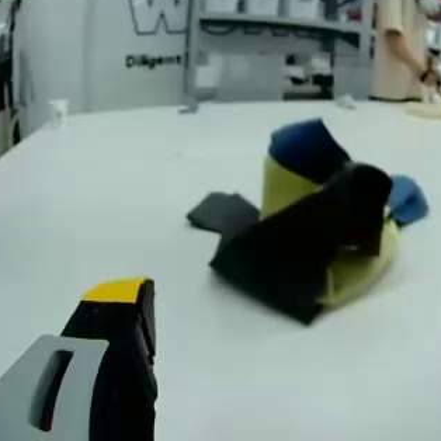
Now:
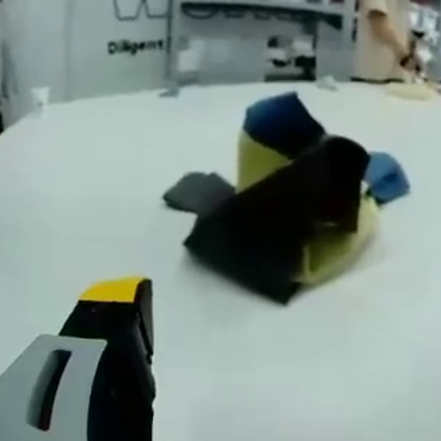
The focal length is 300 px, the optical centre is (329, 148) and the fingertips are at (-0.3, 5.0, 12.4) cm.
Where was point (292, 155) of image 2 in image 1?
[318, 181]
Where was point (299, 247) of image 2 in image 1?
[323, 270]
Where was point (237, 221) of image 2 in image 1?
[261, 242]
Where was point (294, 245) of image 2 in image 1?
[318, 267]
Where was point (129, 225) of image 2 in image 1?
[152, 242]
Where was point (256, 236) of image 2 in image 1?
[281, 259]
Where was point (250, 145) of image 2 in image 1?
[276, 170]
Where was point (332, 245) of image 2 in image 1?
[354, 267]
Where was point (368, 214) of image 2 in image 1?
[389, 237]
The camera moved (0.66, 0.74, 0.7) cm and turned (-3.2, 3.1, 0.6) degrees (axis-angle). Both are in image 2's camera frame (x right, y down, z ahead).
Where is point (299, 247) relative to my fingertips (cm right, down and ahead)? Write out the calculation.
Same point in image 1: (323, 270)
Lens distortion: small
With the camera's turn undone = (323, 270) rotated by (3.2, -3.1, -0.6) degrees = (308, 251)
Shift in x = 308 - 299 = 9 px, too small to triangulate
Estimated depth ≈ 21.7 cm
Right of the camera ≈ -2.2 cm
Down from the camera ≈ 7.5 cm
Offset = (right, down, depth) - fingertips = (-2.2, 7.5, 21.7) - (-0.3, 5.0, 12.4) = (-1.9, 2.5, 9.3) cm
Between the fingers? no
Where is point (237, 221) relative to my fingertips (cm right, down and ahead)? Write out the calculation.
Same point in image 1: (261, 242)
Lens distortion: too large to triangulate
Estimated depth ≈ 20.7 cm
Right of the camera ≈ -6.7 cm
Down from the camera ≈ 5.3 cm
Offset = (right, down, depth) - fingertips = (-6.7, 5.3, 20.7) - (-0.3, 5.0, 12.4) = (-6.4, 0.3, 8.3) cm
Between the fingers? no
